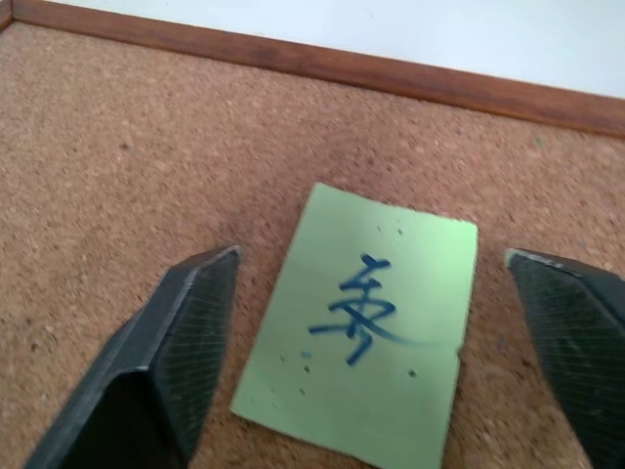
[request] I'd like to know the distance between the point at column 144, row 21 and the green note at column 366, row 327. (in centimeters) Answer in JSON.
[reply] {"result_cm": 17.5}
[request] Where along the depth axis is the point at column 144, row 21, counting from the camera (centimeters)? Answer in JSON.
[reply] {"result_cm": 18.0}
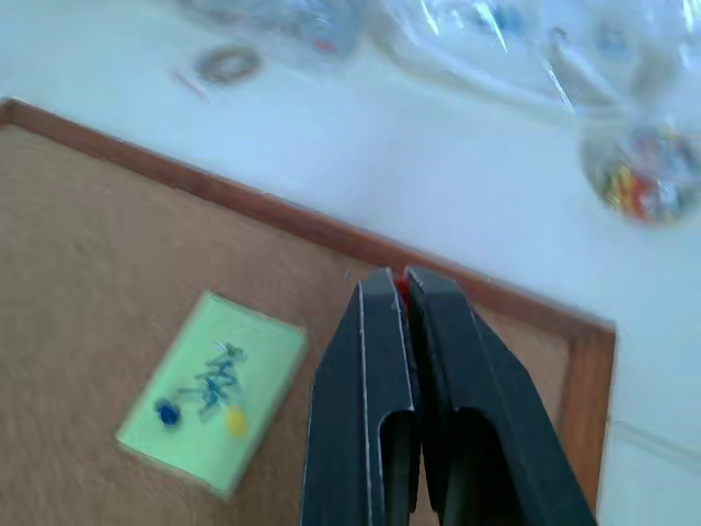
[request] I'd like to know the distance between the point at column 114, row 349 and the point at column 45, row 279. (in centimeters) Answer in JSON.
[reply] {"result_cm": 5.9}
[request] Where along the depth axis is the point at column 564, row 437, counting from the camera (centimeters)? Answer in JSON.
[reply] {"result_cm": 17.3}
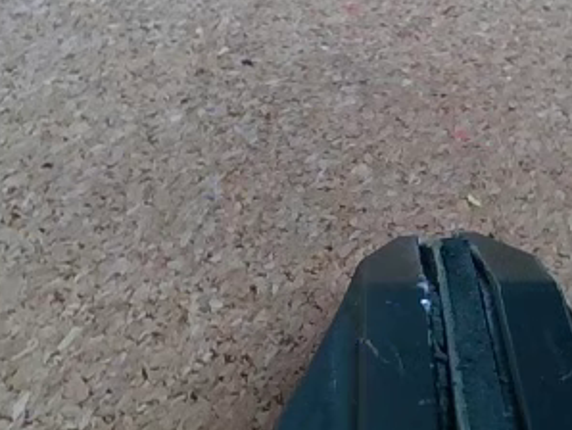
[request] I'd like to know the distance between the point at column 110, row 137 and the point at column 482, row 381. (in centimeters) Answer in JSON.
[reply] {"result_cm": 8.5}
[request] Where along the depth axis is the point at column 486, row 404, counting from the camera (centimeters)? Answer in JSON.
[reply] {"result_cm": 6.5}
